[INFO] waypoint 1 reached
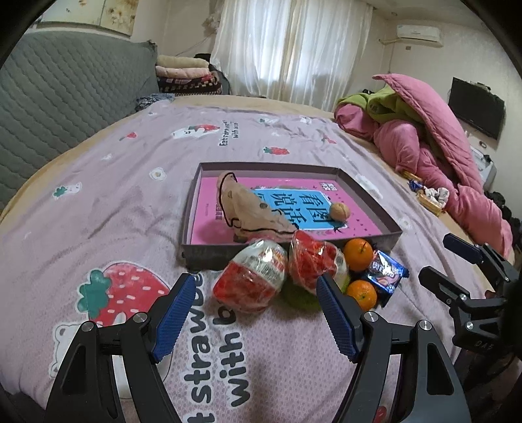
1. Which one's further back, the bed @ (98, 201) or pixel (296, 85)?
Probably pixel (296, 85).
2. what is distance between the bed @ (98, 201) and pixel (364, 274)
The distance is about 41.5 centimetres.
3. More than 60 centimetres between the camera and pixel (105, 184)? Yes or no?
No
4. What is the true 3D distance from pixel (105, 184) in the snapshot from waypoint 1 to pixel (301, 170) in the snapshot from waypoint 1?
Straight line: 40.0 centimetres.
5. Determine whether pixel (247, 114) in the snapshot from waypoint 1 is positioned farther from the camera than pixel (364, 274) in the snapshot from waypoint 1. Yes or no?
Yes
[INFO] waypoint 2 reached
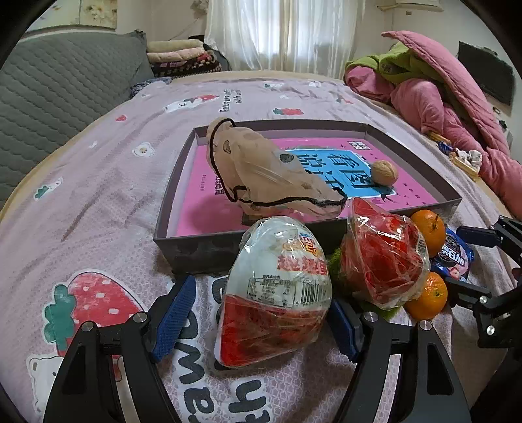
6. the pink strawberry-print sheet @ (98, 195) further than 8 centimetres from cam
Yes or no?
Yes
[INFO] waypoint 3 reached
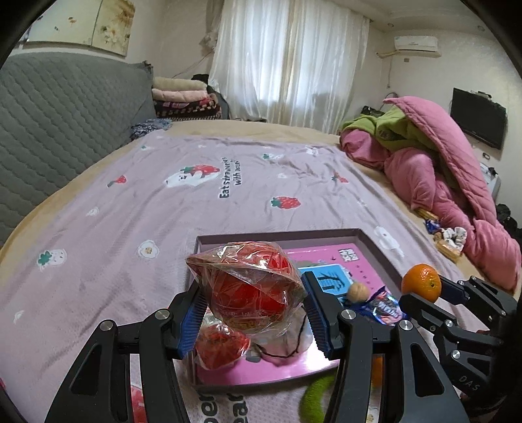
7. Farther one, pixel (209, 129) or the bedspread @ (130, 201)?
Pixel (209, 129) is farther.
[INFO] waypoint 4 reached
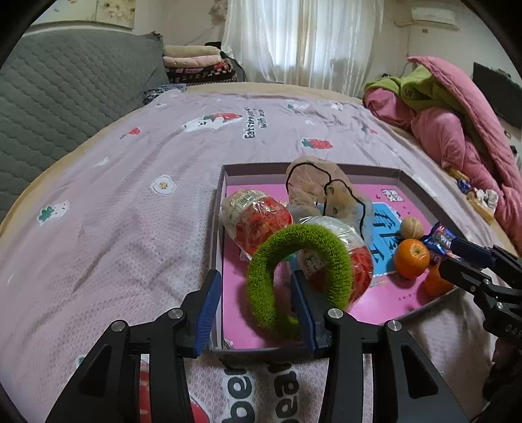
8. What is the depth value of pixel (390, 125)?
Roughly 69.3 centimetres.
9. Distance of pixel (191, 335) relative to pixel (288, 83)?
About 284.3 centimetres apart.
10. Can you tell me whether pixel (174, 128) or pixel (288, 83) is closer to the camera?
Pretty sure it's pixel (174, 128).
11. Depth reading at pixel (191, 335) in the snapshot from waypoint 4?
I'd say 6.7 centimetres.
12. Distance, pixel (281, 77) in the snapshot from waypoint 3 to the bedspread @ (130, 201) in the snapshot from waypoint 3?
Roughly 262.3 centimetres.
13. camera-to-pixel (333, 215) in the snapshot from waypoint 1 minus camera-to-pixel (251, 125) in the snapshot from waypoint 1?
Looks like -38.0 centimetres.
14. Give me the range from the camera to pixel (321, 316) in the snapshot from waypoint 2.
7.9 centimetres or so.
